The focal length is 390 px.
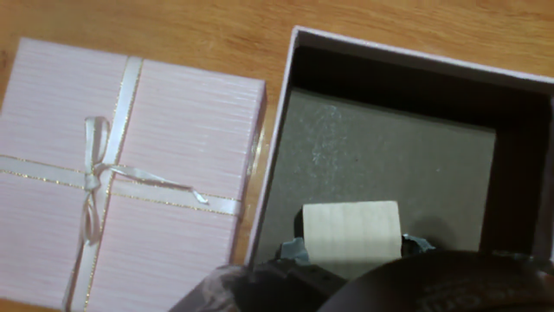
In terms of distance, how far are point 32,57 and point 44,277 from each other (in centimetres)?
12.9

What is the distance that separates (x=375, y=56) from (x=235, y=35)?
4.33 inches

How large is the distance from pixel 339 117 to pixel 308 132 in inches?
0.92

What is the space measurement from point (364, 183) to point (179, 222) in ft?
0.395

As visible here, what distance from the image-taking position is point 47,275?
21.9 cm

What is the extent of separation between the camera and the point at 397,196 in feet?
0.849

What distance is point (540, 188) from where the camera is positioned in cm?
20.2

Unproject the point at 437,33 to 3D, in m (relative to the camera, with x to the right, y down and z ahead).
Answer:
(0.108, -0.087, 0.275)

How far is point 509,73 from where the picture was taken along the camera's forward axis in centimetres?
19.9

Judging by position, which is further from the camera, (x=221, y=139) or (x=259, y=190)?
(x=259, y=190)

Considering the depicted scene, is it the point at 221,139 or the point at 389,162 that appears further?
the point at 389,162

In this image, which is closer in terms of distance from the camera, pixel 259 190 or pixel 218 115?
pixel 218 115

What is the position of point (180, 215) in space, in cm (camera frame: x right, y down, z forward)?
(-5.9, 3.2, 22.5)

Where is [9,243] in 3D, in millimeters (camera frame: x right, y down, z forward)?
(-154, 48, 221)

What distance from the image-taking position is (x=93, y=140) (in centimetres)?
22.9

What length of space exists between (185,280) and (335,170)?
0.115 metres

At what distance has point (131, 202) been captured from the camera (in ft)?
0.739

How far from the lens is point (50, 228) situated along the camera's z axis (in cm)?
22.3

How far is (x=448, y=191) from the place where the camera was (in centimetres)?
25.9

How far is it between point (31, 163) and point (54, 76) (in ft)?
0.173

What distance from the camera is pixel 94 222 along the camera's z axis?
0.223 metres
